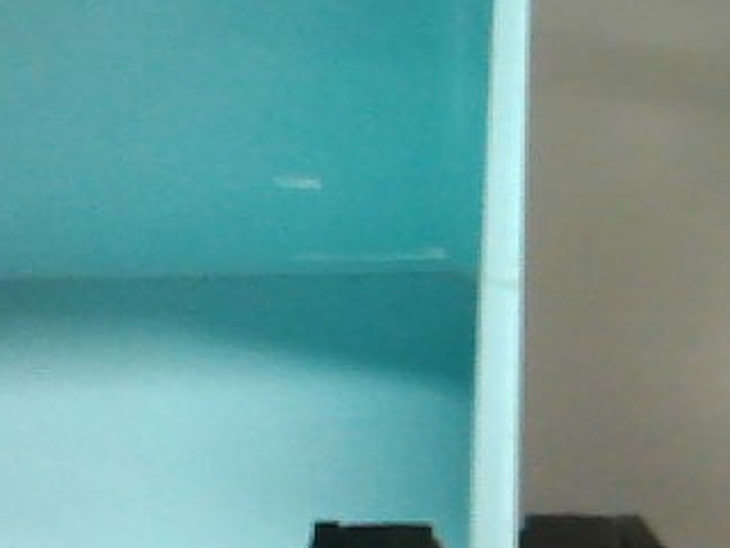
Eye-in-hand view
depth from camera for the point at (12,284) 10.1 in
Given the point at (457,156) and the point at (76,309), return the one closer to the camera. the point at (457,156)
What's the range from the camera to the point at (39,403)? 9.2 in
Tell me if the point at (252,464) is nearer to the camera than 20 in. yes
